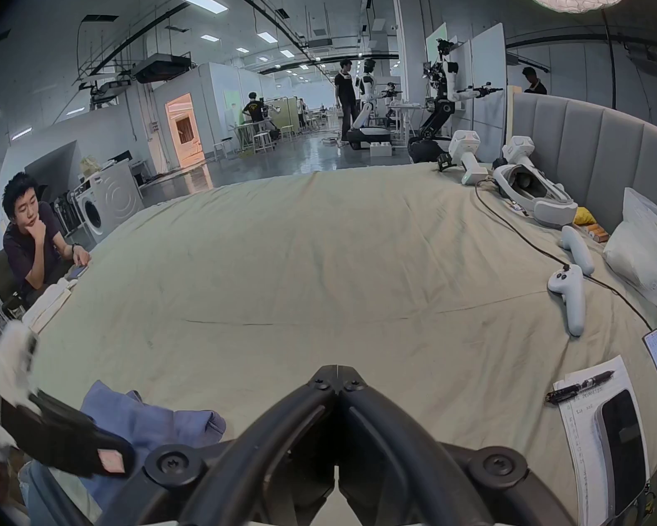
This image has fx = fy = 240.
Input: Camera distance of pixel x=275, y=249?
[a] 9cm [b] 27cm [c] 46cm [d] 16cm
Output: [c]
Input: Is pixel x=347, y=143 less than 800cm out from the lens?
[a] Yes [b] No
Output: [a]
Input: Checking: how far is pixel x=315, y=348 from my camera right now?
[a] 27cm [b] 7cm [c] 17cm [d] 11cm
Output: [a]
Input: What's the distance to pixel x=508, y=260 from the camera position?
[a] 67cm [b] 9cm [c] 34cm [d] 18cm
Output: [c]
